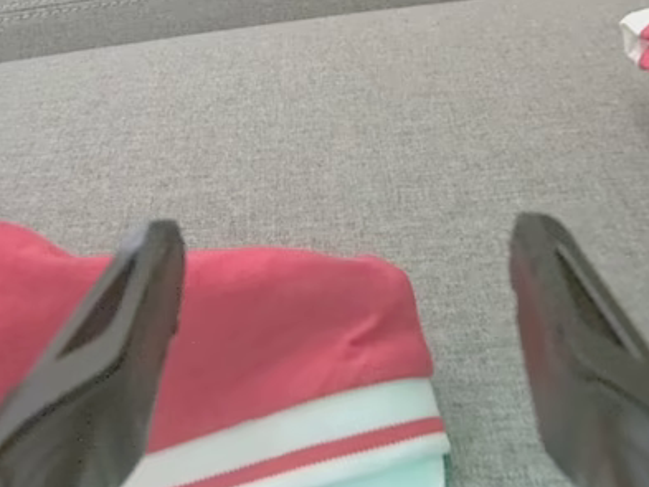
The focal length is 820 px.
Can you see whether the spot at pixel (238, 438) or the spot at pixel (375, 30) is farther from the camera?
The farther one is the spot at pixel (375, 30).
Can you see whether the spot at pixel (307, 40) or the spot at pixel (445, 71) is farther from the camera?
The farther one is the spot at pixel (307, 40).
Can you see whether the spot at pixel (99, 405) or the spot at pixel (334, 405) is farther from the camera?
The farther one is the spot at pixel (334, 405).
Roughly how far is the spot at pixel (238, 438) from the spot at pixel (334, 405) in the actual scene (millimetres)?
Estimated: 22 mm.
